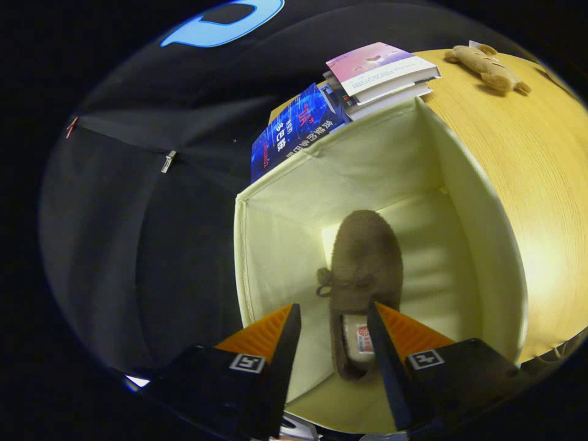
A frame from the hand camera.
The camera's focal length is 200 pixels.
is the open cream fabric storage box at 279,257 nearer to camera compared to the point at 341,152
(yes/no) no
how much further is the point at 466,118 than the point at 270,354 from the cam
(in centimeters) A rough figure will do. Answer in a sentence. My estimate is 11 cm.
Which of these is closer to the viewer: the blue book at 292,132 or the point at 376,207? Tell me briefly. Looks like the point at 376,207.
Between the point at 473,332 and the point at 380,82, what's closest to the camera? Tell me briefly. Going with the point at 473,332.
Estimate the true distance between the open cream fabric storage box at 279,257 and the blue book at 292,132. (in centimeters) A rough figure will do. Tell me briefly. About 30 cm.
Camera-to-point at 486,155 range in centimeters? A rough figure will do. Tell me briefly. Looks like 17 cm.
